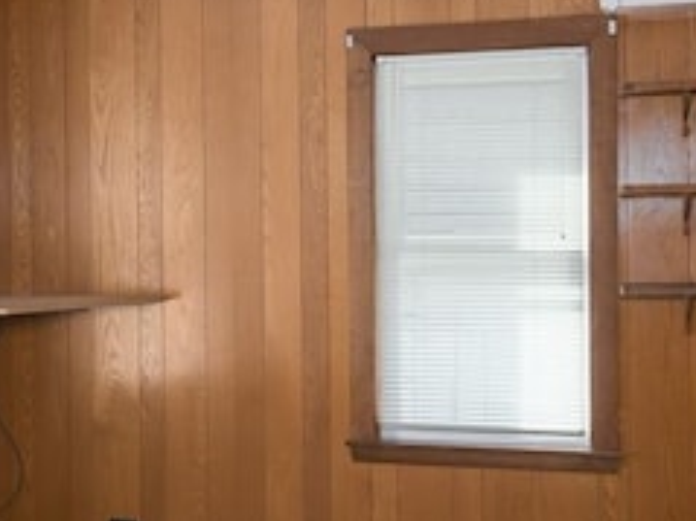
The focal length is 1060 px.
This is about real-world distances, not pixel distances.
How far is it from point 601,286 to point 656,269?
0.64 ft

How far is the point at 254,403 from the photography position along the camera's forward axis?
4.04m

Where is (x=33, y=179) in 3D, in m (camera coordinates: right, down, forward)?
(-1.28, -0.33, 4.24)

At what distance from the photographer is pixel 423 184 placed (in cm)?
389

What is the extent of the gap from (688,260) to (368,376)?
120 centimetres

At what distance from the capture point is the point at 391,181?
3.93 m

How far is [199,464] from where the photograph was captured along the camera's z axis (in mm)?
4089

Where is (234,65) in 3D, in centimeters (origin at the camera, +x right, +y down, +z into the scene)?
(-44, -75, 402)

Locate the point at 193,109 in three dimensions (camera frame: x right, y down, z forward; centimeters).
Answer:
(-60, -59, 406)

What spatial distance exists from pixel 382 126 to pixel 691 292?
1234mm

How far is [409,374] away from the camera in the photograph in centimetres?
395

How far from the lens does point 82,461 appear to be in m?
4.21

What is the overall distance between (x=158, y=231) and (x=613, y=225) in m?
1.71

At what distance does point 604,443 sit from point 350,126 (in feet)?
4.72

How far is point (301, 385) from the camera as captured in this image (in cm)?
400

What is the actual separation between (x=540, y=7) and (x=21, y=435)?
2608mm

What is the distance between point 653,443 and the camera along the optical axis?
3.70 meters

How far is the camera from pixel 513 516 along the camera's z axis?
3.81 meters
